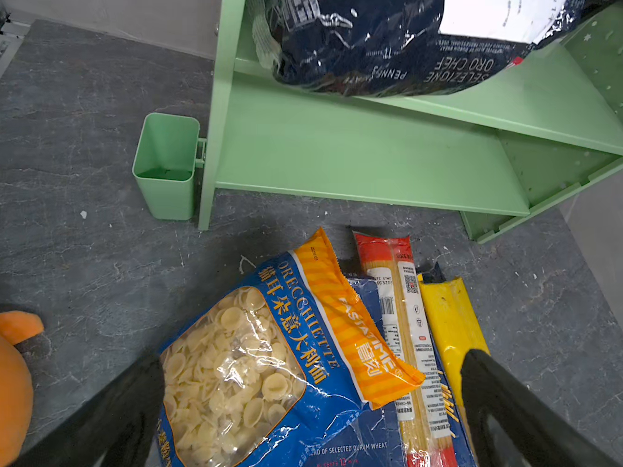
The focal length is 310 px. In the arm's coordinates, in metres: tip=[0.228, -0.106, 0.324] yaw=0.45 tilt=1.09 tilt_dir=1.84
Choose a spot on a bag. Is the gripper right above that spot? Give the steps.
Bag: pixel (276, 369)
Spot straight below the gripper: (228, 406)
Gap right in the image ≈ 0.041 m
Gap up in the image ≈ 0.028 m
Image right, in the arm's axes = (cos(yaw), sin(yaw)) = (cos(0.45), sin(0.45)) = (0.900, 0.435)
Image up, in the arm's axes = (-sin(yaw), cos(yaw)) = (-0.435, 0.900)
Move = gap right * image right + gap up * image up = 0.041 * (0.900, 0.435) + 0.028 * (-0.435, 0.900) = (0.025, 0.043) m
Target = tip + move = (0.228, -0.106) + (0.025, 0.043) = (0.253, -0.063) m
Length of the move = sqrt(0.025^2 + 0.043^2) = 0.050 m
Lined up (within 0.02 m)? 0.050 >= 0.02, so no
